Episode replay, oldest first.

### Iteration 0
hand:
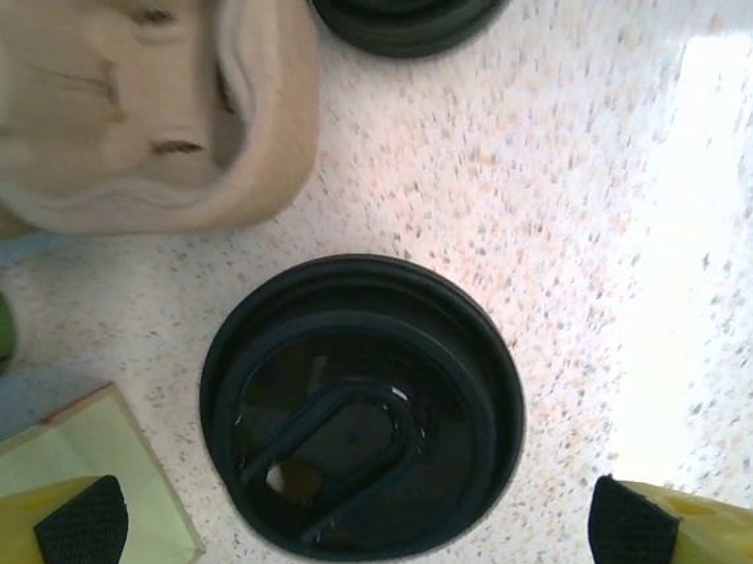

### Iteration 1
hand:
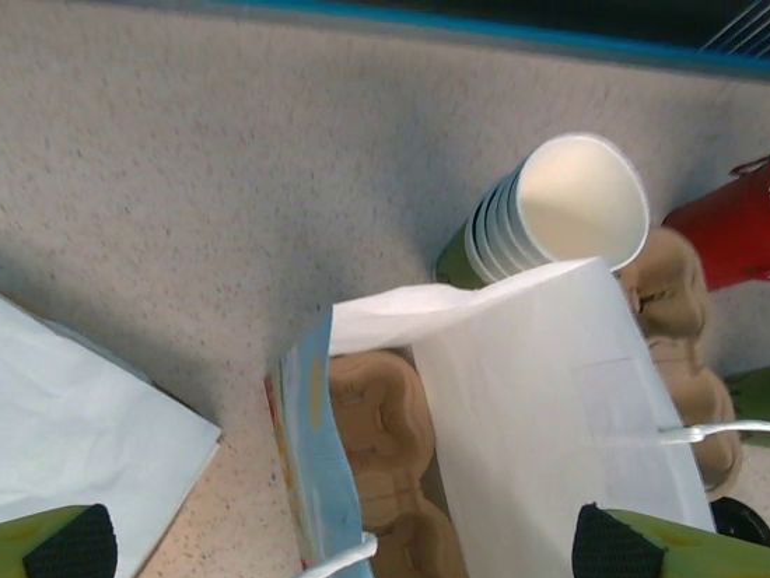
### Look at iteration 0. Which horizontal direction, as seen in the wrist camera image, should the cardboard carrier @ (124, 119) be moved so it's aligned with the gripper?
right

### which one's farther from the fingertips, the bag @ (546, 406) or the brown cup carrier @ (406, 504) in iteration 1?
brown cup carrier

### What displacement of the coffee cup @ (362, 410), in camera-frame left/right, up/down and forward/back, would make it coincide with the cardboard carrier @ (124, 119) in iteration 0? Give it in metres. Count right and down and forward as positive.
(-0.089, -0.099, +0.066)

